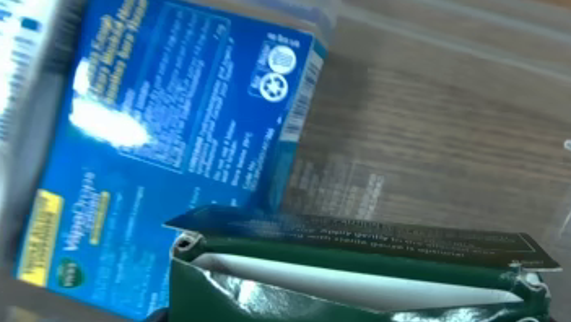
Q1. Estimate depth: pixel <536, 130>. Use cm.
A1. 18.6 centimeters

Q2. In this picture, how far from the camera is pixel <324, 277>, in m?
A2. 0.079 meters

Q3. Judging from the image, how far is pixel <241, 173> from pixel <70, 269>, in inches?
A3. 2.8 inches

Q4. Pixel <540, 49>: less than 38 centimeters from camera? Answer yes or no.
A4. yes

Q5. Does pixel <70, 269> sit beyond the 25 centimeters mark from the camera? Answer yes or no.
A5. no

